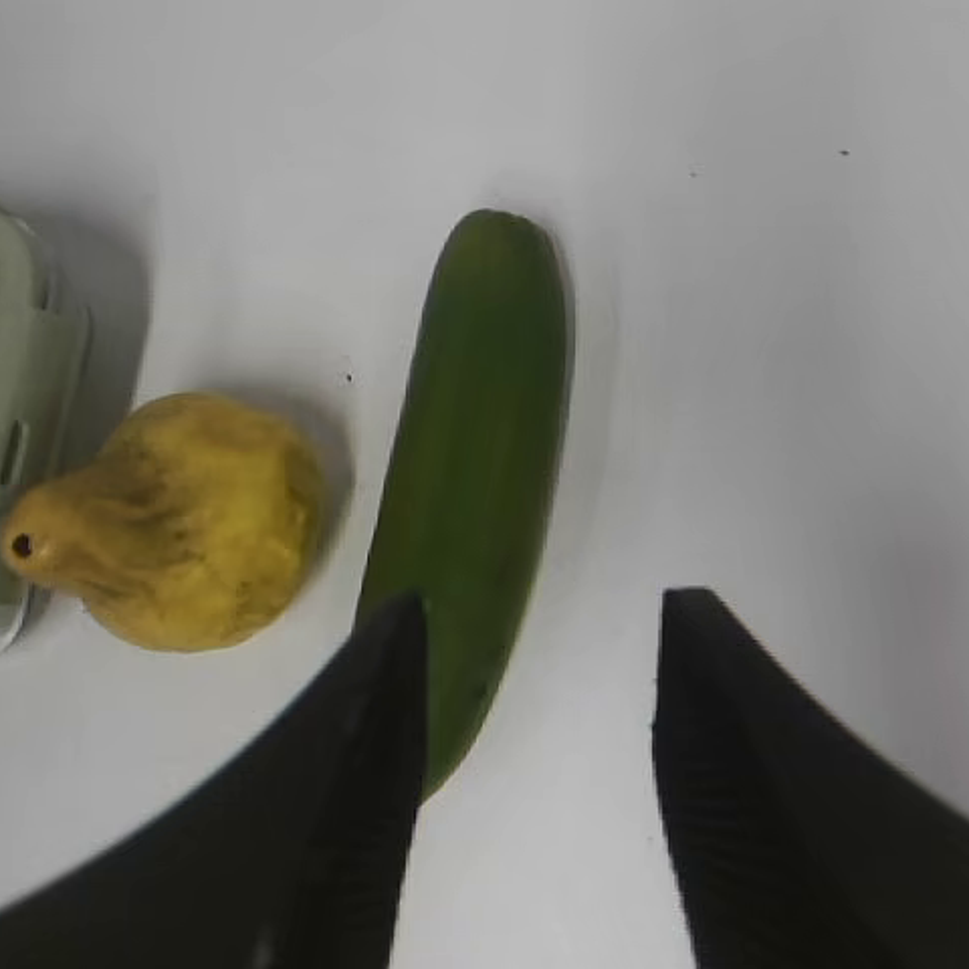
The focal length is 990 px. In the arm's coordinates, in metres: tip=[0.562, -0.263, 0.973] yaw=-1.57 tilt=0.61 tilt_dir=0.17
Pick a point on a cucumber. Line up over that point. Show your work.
Cucumber: pixel (459, 533)
Going straight down, the gripper lands at: (598, 635)
Gap right in the image ≈ -0.037 m
Gap up in the image ≈ 0.029 m
Image right, in the arm's axes = (cos(yaw), sin(yaw)) = (cos(-1.57), sin(-1.57)) = (0.001, -1.000)
Image up, in the arm's axes = (-sin(yaw), cos(yaw)) = (1.000, 0.001)
Move = gap right · image right + gap up · image up = -0.037 · (0.001, -1.000) + 0.029 · (1.000, 0.001) = (0.029, 0.037) m
Target = tip + move = (0.562, -0.263) + (0.029, 0.037) = (0.591, -0.226) m
Distance to move = √(0.029² + 0.037²) = 0.047 m
Lined up before the move (within 0.02 m)? 0.047 ≥ 0.02, so no
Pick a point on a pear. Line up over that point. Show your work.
Pear: pixel (182, 535)
Going straight down, the gripper lands at: (598, 635)
Gap right in the image ≈ -0.106 m
Gap up in the image ≈ 0.027 m
Image right, in the arm's axes = (cos(yaw), sin(yaw)) = (cos(-1.57), sin(-1.57)) = (0.001, -1.000)
Image up, in the arm's axes = (-sin(yaw), cos(yaw)) = (1.000, 0.001)
Move = gap right · image right + gap up · image up = -0.106 · (0.001, -1.000) + 0.027 · (1.000, 0.001) = (0.027, 0.106) m
Target = tip + move = (0.562, -0.263) + (0.027, 0.106) = (0.589, -0.157) m
Distance to move = √(0.027² + 0.106²) = 0.109 m
Lined up before the move (within 0.02 m)? 0.109 ≥ 0.02, so no
